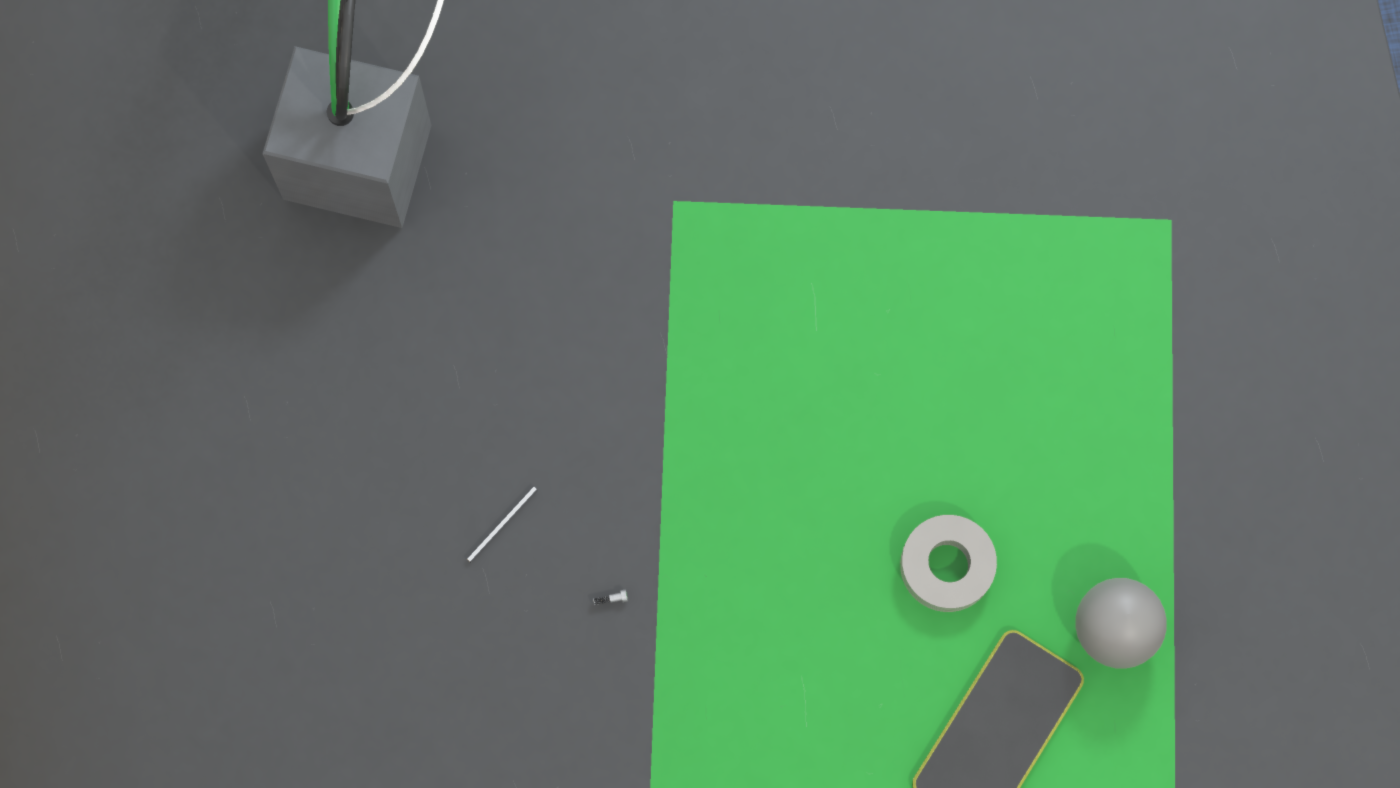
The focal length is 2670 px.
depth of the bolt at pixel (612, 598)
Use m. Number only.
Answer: 1.99
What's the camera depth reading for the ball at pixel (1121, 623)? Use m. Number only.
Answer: 1.94
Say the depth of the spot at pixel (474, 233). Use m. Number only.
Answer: 2.07
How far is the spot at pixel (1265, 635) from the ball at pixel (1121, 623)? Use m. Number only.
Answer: 0.14
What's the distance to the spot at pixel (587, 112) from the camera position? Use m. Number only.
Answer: 2.09
